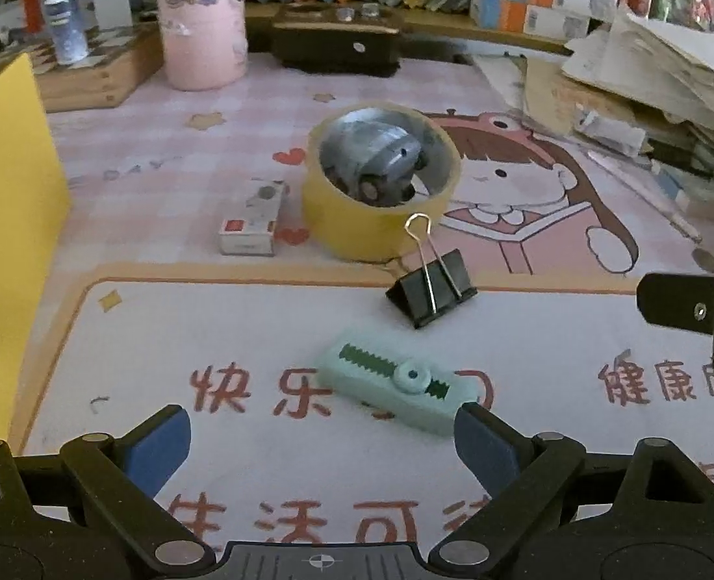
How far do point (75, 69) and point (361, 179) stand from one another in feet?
1.131

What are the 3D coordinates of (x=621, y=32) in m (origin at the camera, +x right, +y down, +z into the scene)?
(0.325, -0.309, 0.464)

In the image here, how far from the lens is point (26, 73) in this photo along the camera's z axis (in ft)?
0.716

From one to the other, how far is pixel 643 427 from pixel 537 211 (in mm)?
167

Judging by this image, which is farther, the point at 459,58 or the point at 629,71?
the point at 459,58

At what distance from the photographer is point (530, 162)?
364 millimetres

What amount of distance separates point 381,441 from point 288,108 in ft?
1.031

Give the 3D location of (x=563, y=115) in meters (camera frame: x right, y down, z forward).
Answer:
(0.203, -0.168, 0.421)

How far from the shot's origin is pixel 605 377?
0.224 m

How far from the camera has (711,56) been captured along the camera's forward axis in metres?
0.363

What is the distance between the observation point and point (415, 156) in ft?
0.840

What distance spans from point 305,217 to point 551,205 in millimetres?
175

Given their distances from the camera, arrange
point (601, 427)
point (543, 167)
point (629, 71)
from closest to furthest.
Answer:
point (601, 427)
point (543, 167)
point (629, 71)

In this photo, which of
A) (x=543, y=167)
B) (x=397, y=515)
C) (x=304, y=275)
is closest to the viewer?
(x=397, y=515)

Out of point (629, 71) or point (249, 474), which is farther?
point (629, 71)

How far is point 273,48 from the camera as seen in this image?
455 millimetres

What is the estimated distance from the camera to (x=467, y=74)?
0.492 m

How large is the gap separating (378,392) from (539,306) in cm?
11.3

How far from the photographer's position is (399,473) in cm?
18.8

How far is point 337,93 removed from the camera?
43.1cm

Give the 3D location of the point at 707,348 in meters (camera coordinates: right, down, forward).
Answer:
(0.216, 0.035, 0.239)

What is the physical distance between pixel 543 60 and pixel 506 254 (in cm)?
36.1
